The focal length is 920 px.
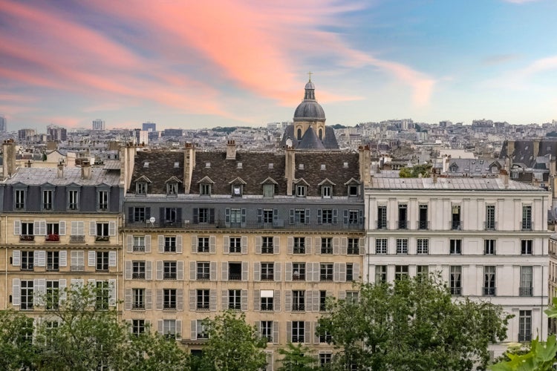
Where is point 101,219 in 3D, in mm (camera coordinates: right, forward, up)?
(-12357, 64312, -2357)

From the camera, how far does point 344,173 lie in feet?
221

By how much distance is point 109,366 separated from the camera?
53719 mm

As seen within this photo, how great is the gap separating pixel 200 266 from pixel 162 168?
8.09 meters

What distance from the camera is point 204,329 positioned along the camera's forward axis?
61.0 metres

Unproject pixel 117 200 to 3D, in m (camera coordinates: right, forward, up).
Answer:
(-11.25, 64.50, -1.07)

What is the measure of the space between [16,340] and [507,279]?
33163mm

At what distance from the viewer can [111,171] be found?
6775cm

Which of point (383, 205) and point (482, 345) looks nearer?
point (482, 345)

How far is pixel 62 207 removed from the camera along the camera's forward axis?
6444 cm

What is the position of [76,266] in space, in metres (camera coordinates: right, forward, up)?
(-14.07, 64.31, -5.67)

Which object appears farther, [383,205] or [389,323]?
[383,205]

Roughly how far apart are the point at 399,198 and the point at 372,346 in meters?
13.5

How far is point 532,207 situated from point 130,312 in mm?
29167

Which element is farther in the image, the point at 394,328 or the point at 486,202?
the point at 486,202

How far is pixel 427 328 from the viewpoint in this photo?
51.8 m

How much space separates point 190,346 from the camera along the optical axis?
6350cm

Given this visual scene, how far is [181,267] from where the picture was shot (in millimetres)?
64562

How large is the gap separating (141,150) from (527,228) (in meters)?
28.8

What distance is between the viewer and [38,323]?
59.5 m

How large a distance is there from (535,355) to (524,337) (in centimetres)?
5005
